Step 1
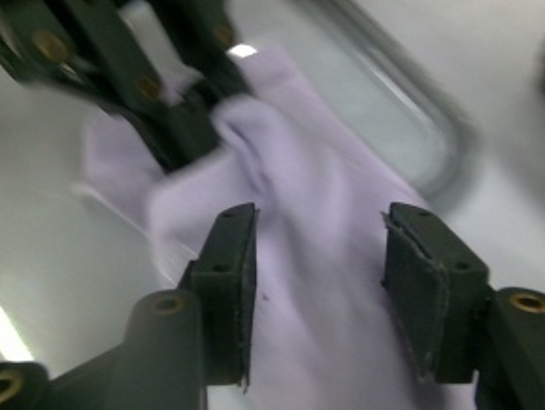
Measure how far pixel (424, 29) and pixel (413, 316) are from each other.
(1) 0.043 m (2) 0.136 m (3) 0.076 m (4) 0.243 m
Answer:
(2)
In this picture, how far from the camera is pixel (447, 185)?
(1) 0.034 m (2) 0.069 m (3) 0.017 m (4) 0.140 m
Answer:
(4)
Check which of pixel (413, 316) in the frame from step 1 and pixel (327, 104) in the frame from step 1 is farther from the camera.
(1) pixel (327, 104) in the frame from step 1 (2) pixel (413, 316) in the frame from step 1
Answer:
(1)
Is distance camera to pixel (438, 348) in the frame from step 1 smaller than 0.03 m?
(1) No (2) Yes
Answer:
(1)
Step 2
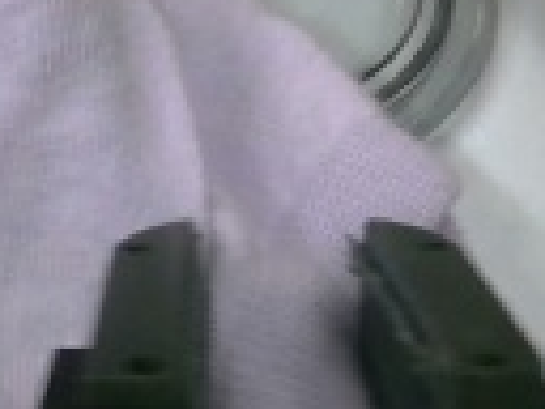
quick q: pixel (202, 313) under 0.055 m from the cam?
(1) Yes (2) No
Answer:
(2)
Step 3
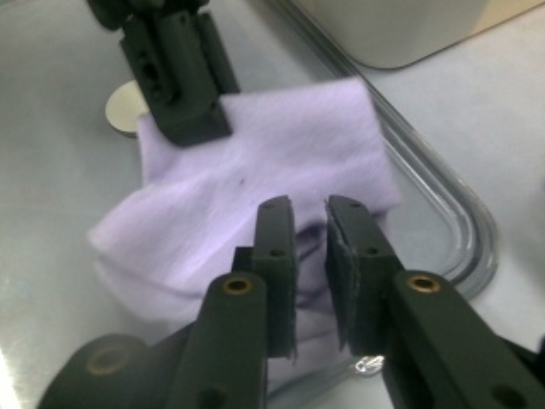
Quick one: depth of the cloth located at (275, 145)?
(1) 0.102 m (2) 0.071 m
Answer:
(1)
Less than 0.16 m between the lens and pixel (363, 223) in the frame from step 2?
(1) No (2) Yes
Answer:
(2)
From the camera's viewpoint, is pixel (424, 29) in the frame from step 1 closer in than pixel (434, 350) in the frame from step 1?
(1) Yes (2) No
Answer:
(2)
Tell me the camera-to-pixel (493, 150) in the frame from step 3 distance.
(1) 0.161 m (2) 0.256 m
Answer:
(1)
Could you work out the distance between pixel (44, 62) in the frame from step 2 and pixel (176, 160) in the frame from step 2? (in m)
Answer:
0.017 m
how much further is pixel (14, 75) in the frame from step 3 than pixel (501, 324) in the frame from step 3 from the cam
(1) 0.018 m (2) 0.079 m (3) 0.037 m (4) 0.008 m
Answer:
(2)
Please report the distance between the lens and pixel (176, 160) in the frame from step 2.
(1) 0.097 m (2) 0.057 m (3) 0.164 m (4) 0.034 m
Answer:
(1)
